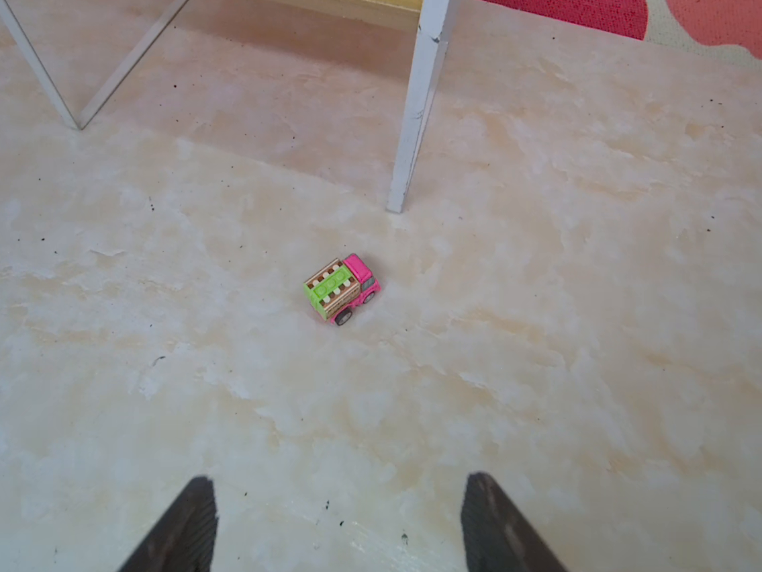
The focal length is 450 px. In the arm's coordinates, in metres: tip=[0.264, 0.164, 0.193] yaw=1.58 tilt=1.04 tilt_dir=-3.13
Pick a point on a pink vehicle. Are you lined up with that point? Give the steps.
Pink vehicle: pixel (344, 288)
Spot straight below the gripper: (336, 532)
Gap right in the image ~ 0.007 m
Gap up in the image ~ 0.123 m
Image right, in the arm's axes = (cos(yaw), sin(yaw)) = (cos(1.58), sin(1.58)) = (-0.009, 1.000)
Image up, in the arm's axes = (-sin(yaw), cos(yaw)) = (-1.000, -0.009)
Move = gap right * image right + gap up * image up = 0.007 * (-0.009, 1.000) + 0.123 * (-1.000, -0.009) = (-0.123, 0.006) m
Target = tip + move = (0.264, 0.164) + (-0.123, 0.006) = (0.141, 0.170) m
Distance to move = sqrt((-0.123)**2 + 0.006**2) = 0.123 m
Lined up (within 0.02 m)? 0.123 >= 0.02, so no
